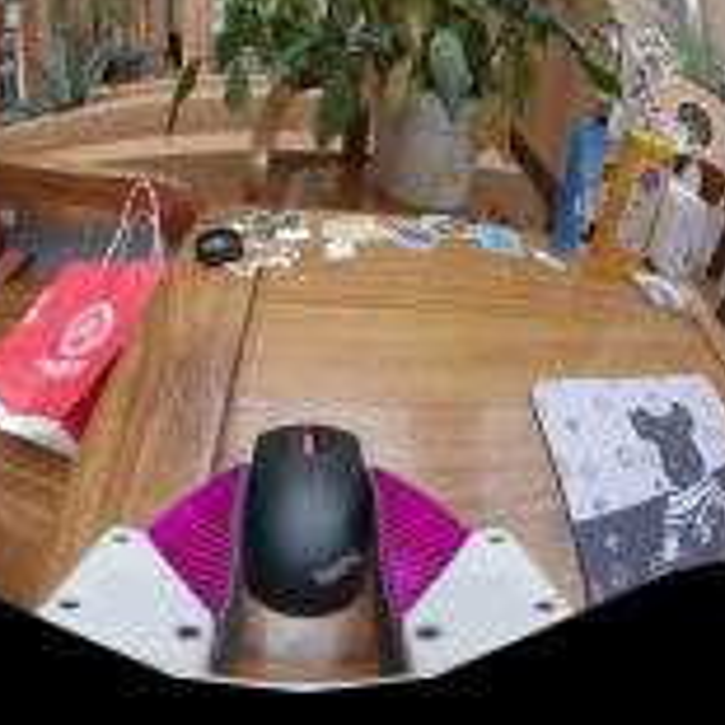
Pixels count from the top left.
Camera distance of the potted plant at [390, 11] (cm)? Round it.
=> 56 centimetres
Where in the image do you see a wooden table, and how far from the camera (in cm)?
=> [437, 353], 29 centimetres
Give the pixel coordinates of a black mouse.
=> [306, 516]
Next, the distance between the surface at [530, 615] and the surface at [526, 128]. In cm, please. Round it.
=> 171 centimetres
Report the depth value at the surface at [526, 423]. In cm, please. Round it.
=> 25 centimetres
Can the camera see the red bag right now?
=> yes
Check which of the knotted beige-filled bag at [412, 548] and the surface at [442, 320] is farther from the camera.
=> The camera can't see the knotted beige-filled bag from here.
